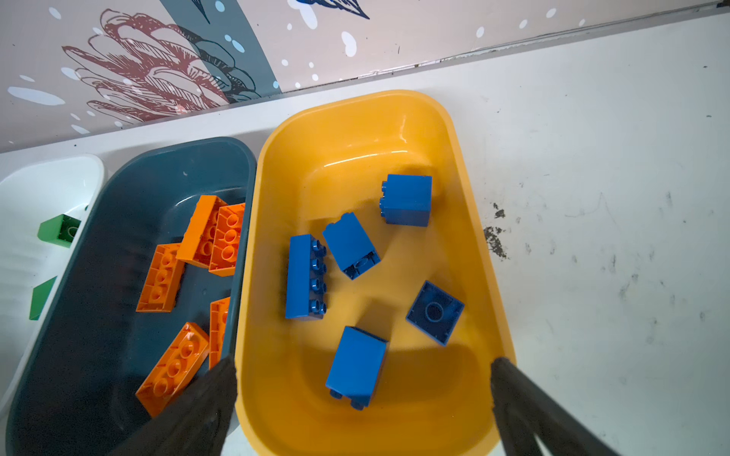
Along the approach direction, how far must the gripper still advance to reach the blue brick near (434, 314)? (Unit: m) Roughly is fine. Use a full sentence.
Counting only the direction the gripper points, the blue brick near (434, 314) is ahead of the jaw tips by 0.08 m.
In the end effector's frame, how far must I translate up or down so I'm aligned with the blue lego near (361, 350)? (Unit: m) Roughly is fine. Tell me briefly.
Move 0.07 m down.
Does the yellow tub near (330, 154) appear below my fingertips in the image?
Nope.
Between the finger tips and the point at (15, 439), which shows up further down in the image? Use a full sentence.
In the image, the point at (15, 439) appears further down.
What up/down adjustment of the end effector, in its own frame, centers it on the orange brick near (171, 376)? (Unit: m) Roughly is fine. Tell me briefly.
It's 0.12 m down.
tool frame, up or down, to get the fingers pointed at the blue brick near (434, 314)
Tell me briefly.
The gripper should go down.
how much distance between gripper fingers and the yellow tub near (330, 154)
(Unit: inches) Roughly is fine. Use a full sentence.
The straight-line distance between the gripper tips and the yellow tub near (330, 154) is 8 in.
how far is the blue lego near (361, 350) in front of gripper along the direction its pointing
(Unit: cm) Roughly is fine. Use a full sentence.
Measured along the approach axis, the fingertips are short of the blue lego near (361, 350) by 6 cm.
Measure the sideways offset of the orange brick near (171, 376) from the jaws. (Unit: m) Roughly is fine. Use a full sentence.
The lateral shift required before the jaws line up with the orange brick near (171, 376) is 0.16 m to the left.
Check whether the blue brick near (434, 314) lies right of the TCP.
Yep.
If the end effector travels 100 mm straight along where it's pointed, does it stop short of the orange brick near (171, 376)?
Nope.
